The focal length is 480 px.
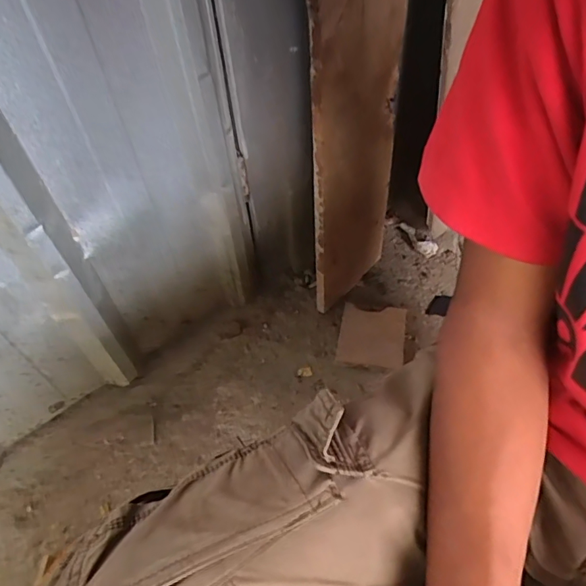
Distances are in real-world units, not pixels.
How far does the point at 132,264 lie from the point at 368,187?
0.378 m

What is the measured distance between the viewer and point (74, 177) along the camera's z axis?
1.799ft

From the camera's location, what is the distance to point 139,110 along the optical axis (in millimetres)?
560

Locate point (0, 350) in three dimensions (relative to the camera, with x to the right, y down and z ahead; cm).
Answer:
(-38.0, 7.5, 62.5)

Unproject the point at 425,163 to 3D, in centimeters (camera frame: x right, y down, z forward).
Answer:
(9.0, -8.7, 32.5)

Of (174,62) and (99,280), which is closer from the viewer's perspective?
(174,62)

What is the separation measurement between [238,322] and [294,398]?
17.8cm

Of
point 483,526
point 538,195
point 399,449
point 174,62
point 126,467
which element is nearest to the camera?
point 538,195

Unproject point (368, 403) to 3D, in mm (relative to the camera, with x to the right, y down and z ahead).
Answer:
(59, 87, 378)

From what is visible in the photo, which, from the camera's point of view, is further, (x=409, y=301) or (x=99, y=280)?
(x=409, y=301)

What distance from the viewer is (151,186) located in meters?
0.635

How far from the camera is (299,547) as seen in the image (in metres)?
0.302

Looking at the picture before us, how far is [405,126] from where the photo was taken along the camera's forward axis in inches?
35.40

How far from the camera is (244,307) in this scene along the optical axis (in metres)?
0.876

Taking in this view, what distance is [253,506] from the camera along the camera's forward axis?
310 millimetres

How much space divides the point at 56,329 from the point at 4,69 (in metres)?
0.341

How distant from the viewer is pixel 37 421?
752 millimetres

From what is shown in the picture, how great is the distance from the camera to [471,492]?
30.9cm

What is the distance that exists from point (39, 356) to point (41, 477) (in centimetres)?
20.9

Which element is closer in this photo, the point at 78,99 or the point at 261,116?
the point at 78,99

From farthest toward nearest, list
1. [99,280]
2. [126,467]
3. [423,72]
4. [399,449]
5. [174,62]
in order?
[423,72] → [126,467] → [99,280] → [174,62] → [399,449]

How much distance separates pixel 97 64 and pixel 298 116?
0.295 metres

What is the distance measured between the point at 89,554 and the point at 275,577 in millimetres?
122
